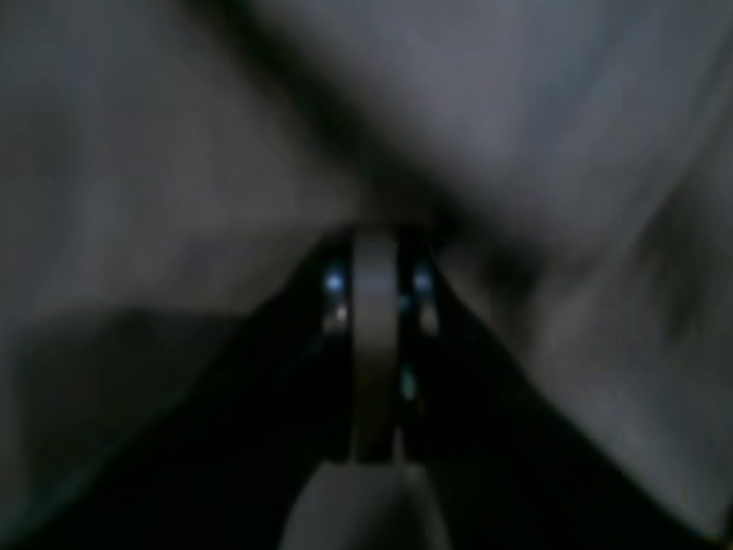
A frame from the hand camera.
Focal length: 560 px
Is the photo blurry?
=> Yes, the photo is very blurry.
The point at x=585, y=149 is how far from the camera? Round it. Use a full sentence.
=> The point at x=585, y=149 is at a depth of 11cm.
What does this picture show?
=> It is a dark, blurry close-up of black gripper jaws in front of a greyish surface that looks like cloth, with dark streaks across it.
Could you tell me how far apart the spot at x=120, y=108 and the point at x=585, y=149 really are? Round it. Use a full sentence.
=> distance from the spot at x=120, y=108 to the point at x=585, y=149 is roughly 9cm
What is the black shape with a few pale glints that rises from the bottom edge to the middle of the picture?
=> It appears to be the gripper's jaws.
